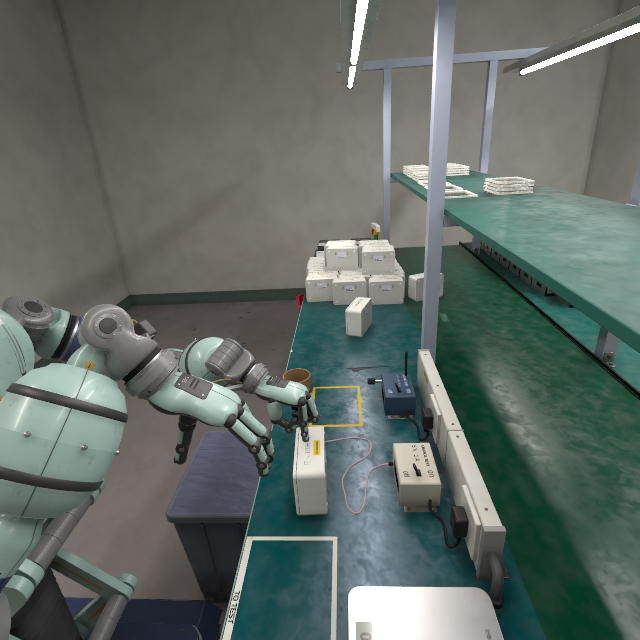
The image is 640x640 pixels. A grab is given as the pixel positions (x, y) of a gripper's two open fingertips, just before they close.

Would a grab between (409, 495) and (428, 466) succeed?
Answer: No

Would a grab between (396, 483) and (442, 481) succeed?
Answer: Yes

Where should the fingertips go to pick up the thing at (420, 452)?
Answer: [[396, 484], [442, 481]]

